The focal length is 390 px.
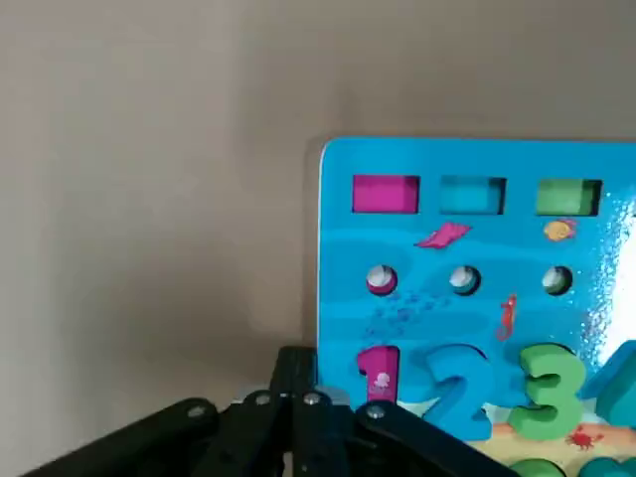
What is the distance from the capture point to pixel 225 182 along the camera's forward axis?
14.3 cm

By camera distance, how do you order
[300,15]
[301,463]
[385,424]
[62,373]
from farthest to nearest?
1. [62,373]
2. [300,15]
3. [385,424]
4. [301,463]

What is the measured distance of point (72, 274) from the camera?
0.486ft

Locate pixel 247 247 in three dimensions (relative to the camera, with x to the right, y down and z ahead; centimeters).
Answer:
(-2.7, 0.1, 14.8)

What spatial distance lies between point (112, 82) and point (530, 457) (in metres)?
0.21

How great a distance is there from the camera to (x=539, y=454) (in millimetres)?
154

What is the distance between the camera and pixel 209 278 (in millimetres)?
149

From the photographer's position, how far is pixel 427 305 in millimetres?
142

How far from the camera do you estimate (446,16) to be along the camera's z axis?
13.6cm

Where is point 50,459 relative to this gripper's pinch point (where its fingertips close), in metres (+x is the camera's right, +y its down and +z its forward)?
(-0.105, 0.040, 0.005)

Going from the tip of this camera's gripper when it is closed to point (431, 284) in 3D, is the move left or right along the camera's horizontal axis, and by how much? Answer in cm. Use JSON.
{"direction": "right", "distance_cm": 4.9}

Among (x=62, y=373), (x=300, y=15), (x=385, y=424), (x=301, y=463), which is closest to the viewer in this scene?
(x=301, y=463)

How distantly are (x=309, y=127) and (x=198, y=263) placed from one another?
0.07m

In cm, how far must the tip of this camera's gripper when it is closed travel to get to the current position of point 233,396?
2.9

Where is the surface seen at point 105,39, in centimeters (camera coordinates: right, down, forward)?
(-7.4, -7.1, 13.1)

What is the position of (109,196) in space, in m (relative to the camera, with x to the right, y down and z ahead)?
(-0.078, -0.018, 0.143)

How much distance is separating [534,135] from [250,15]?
4.40 inches

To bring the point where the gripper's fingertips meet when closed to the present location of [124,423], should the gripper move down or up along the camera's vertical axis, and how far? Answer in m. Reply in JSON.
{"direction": "down", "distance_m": 0.024}

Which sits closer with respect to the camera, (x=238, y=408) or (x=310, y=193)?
(x=238, y=408)

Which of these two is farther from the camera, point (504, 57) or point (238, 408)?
point (504, 57)

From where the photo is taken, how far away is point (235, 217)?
0.478ft

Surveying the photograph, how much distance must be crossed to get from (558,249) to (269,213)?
10.8 cm

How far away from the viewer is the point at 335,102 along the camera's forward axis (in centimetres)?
14.0

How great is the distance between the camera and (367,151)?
0.434ft

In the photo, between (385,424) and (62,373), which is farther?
(62,373)

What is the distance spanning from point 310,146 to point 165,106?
54 mm

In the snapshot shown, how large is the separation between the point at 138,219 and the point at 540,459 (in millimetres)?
184
